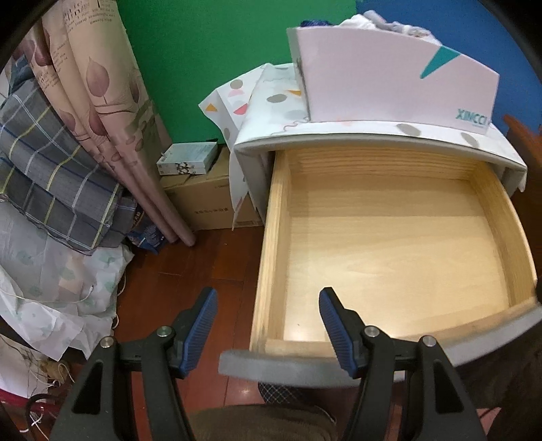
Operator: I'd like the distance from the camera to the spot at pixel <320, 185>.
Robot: 13.8 inches.
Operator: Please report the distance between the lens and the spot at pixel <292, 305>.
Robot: 10.0 inches.
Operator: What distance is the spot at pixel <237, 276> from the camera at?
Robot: 26.2 inches.
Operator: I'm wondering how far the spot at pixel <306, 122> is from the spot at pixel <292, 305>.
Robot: 8.8 inches.
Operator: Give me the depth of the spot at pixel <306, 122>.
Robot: 8.6 inches.
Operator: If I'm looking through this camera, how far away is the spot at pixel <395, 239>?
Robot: 10.5 inches.
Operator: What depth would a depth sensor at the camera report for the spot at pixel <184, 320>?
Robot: 3.2 inches.
